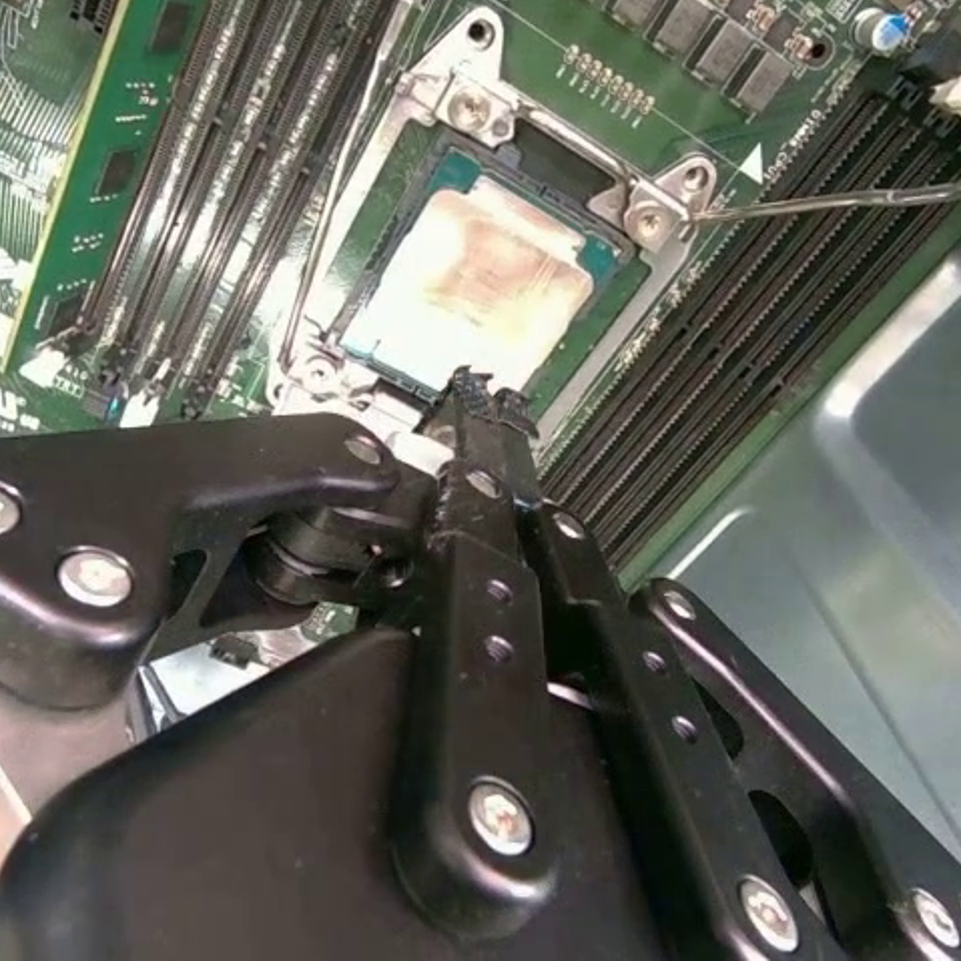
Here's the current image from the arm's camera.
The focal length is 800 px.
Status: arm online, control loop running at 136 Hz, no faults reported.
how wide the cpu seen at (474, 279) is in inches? 1.7 in
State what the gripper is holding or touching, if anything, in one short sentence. The gripper's fingertips are at the lower edge of the processor socket, and it does not clearly appear to be holding anything.
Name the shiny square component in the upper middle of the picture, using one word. CPU
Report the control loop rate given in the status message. 136 Hz
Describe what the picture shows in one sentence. A black robotic gripper reaches toward a shiny processor in its socket on a green circuit board, with long dark memory slots on both sides.
